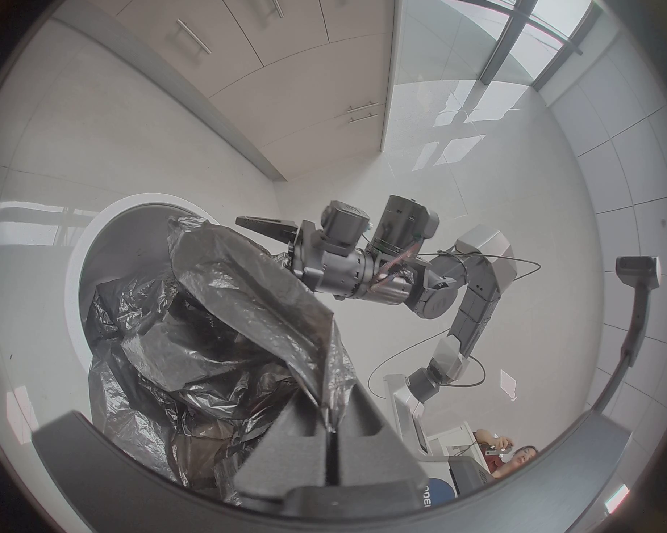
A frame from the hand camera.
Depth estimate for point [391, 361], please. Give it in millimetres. Estimated at 1153 millimetres.
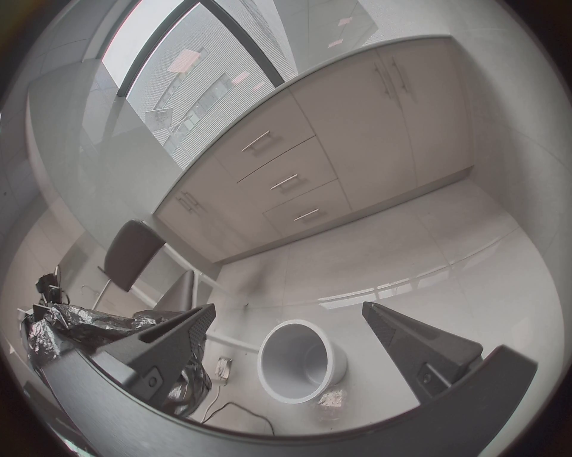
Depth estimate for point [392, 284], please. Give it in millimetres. Estimated at 530 millimetres.
